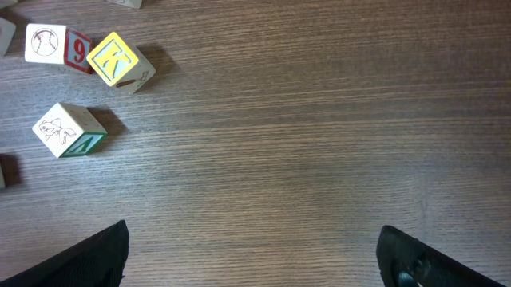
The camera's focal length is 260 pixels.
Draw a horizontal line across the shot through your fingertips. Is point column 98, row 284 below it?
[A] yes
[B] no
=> A
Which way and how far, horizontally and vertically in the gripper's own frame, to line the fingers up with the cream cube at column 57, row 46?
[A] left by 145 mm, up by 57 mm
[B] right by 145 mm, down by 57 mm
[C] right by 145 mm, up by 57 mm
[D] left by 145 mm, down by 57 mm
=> A
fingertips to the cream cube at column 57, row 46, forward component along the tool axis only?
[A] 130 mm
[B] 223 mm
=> A
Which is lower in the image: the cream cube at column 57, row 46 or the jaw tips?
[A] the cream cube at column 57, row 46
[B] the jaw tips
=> B
